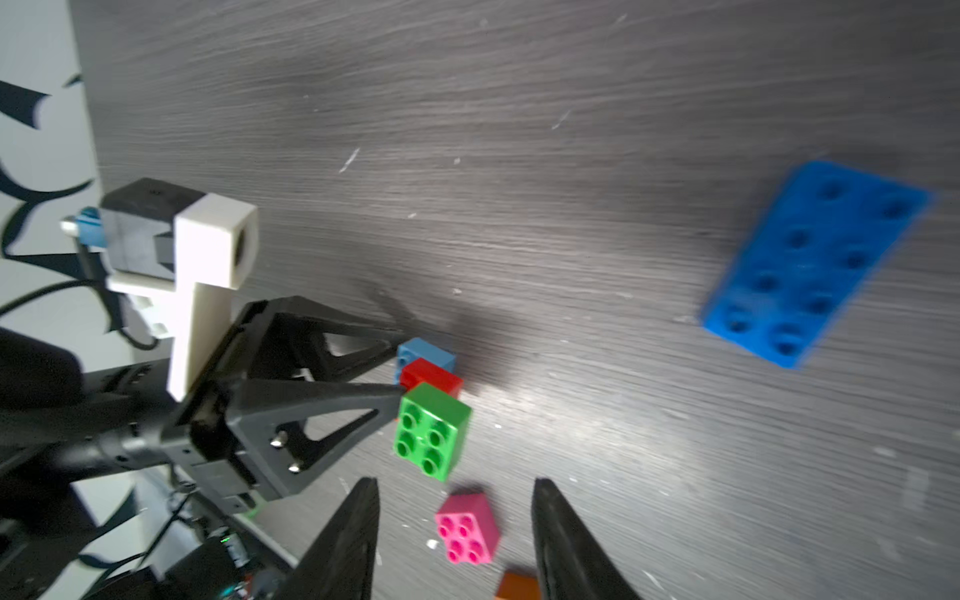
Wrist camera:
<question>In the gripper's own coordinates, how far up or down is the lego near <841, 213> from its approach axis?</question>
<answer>0.063 m up.</answer>
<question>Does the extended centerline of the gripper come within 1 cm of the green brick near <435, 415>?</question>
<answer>No.</answer>
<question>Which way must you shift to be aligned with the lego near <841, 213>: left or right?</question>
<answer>Right.</answer>
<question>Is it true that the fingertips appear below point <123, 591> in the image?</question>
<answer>No.</answer>
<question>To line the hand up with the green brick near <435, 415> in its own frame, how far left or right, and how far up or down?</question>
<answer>0.016 m to the left, 0.029 m down.</answer>
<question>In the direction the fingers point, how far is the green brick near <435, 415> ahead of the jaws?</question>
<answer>0.058 m.</answer>
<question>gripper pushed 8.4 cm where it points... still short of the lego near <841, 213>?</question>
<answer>No.</answer>
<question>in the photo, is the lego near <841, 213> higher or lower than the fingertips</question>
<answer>Higher.</answer>
